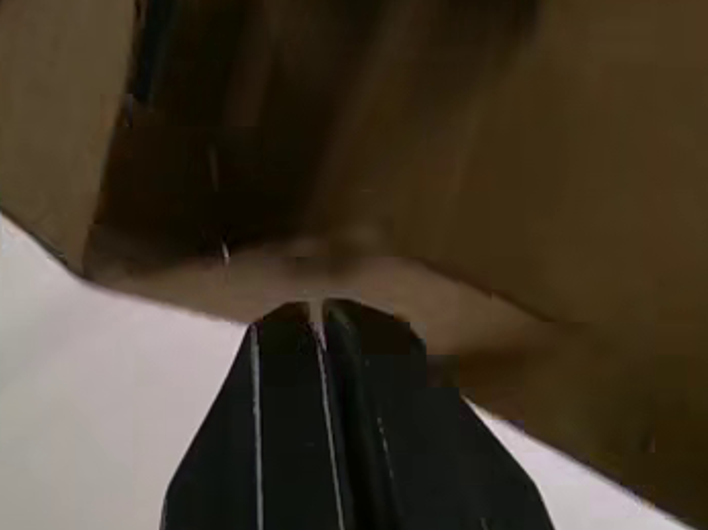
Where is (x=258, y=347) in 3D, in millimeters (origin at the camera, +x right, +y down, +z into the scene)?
(-10, 8, 80)

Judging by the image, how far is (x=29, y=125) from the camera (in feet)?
0.367

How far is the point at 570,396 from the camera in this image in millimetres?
102

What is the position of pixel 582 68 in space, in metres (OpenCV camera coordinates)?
(0.030, -0.026, 0.109)

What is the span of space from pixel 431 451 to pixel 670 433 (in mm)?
39

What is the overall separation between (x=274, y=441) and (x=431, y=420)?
0.045 ft

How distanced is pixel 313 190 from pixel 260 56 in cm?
3.9

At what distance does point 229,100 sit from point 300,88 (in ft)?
0.072

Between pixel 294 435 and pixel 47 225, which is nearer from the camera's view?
pixel 294 435

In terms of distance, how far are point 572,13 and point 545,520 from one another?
0.237 ft

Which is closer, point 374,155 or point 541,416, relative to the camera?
point 541,416

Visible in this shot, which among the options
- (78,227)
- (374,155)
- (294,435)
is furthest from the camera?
(374,155)

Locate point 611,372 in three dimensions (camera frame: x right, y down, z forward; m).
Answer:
(0.031, 0.013, 0.100)

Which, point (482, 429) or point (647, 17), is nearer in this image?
point (482, 429)

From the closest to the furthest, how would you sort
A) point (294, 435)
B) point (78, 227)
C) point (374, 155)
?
point (294, 435) → point (78, 227) → point (374, 155)

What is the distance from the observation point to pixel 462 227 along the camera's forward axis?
12.5cm

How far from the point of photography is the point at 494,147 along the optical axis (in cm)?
12.1

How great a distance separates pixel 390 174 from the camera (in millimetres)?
142

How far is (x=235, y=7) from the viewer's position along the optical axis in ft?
0.597

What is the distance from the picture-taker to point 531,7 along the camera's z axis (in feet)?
0.382

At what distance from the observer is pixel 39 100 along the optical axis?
0.360ft

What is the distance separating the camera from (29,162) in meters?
0.111
